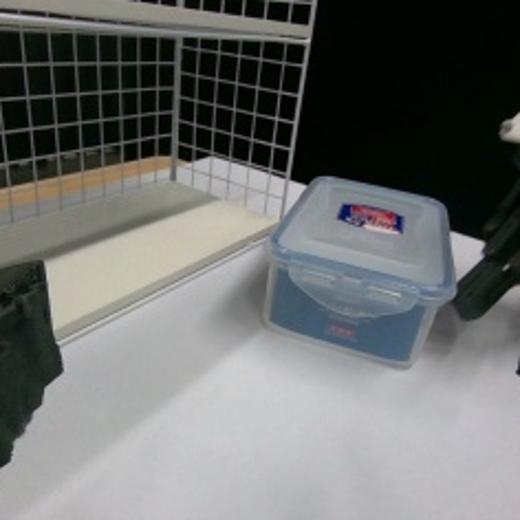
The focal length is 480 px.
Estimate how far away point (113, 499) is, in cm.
21.5
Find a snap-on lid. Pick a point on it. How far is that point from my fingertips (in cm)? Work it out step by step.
Where the fingertips would meet: pixel (285, 292), depth: about 11.2 cm
Snap-on lid: pixel (364, 236), depth: about 34.5 cm
Ahead = object depth - fingertip depth = 34.5 - 11.2 = 23.3 cm
Right of the fingertips: about 7.9 cm
Down from the fingertips: about -2.6 cm
Distance = sqrt(ahead^2 + right^2 + down^2) = sqrt(23.3^2 + 7.9^2 + (-2.6)^2) = 24.7 cm
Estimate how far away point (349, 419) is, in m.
0.275
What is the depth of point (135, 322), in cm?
33.7
